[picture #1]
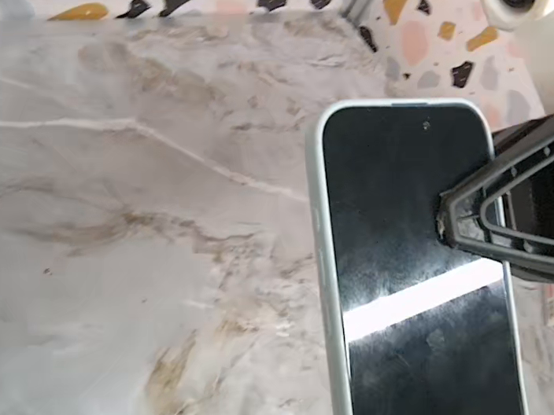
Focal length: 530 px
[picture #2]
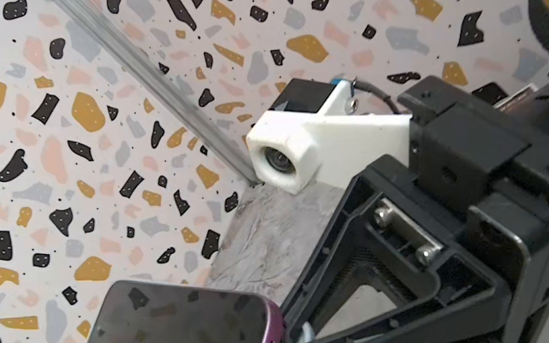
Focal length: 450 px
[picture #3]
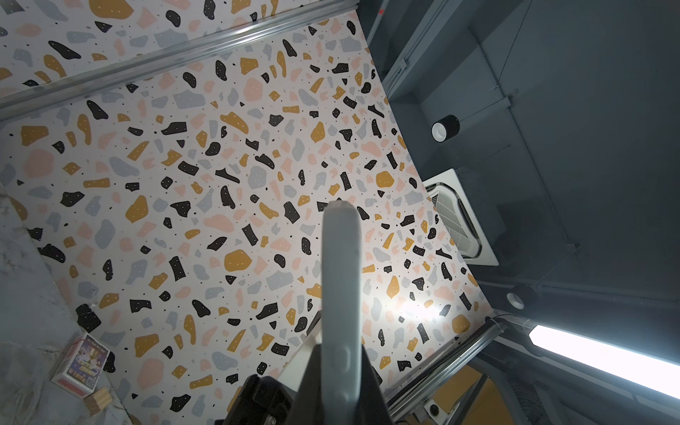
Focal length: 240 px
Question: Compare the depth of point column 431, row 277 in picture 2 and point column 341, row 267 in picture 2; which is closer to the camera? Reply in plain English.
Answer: Point column 431, row 277 in picture 2 and point column 341, row 267 in picture 2 differ in depth, and the closer of them is point column 431, row 277 in picture 2.

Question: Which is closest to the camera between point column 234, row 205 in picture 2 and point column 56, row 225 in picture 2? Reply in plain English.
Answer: For point column 234, row 205 in picture 2 versus point column 56, row 225 in picture 2, closer to the camera is point column 56, row 225 in picture 2.

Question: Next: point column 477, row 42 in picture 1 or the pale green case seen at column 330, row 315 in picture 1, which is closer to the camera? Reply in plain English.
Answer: Measured from the camera, the closer of point column 477, row 42 in picture 1 and the pale green case seen at column 330, row 315 in picture 1 is the pale green case seen at column 330, row 315 in picture 1.

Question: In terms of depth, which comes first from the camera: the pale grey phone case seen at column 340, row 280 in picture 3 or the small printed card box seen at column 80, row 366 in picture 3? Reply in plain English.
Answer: Looking at the pale grey phone case seen at column 340, row 280 in picture 3 and the small printed card box seen at column 80, row 366 in picture 3, what sits nearer the lens is the pale grey phone case.

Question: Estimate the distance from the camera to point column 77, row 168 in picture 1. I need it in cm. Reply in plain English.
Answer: The scene depth at point column 77, row 168 in picture 1 is 45.3 cm.

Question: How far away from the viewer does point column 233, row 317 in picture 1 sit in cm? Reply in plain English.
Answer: Relative to the camera, point column 233, row 317 in picture 1 sits at a depth of 43.0 cm.

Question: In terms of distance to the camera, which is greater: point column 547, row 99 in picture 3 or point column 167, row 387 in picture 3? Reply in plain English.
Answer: Of the pair point column 547, row 99 in picture 3 and point column 167, row 387 in picture 3, the one farther out is point column 547, row 99 in picture 3.

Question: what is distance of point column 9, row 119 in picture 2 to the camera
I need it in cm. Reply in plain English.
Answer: Looking through the camera, point column 9, row 119 in picture 2 is about 66.6 cm away.

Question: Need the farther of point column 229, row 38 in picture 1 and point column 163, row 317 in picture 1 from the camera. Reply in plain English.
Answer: Of point column 229, row 38 in picture 1 and point column 163, row 317 in picture 1, the camera is farther from point column 229, row 38 in picture 1.

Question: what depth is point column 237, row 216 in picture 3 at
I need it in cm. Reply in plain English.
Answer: The distance from the camera to point column 237, row 216 in picture 3 is 63.8 cm.

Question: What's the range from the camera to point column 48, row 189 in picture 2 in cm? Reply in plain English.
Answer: The camera sees point column 48, row 189 in picture 2 at a depth of 68.3 cm.

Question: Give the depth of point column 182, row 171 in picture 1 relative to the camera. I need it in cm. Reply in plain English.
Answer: Looking through the camera, point column 182, row 171 in picture 1 is about 49.4 cm away.

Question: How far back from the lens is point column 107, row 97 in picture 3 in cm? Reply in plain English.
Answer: Seen from the camera, point column 107, row 97 in picture 3 lies at a depth of 56.7 cm.

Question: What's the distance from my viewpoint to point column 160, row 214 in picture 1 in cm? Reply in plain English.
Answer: The photo places point column 160, row 214 in picture 1 at a depth of 45.9 cm.

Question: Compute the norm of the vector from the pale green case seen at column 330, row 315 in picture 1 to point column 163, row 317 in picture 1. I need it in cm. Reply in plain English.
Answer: Between the pale green case seen at column 330, row 315 in picture 1 and point column 163, row 317 in picture 1, the distance is 26.6 cm.

